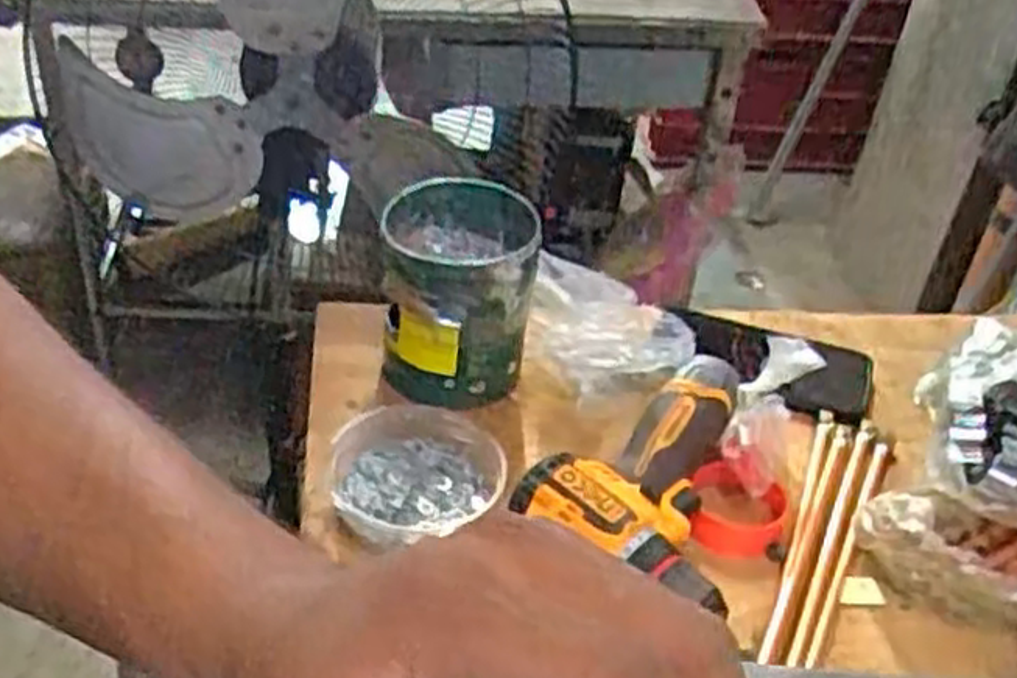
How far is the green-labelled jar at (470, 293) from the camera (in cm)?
80.5
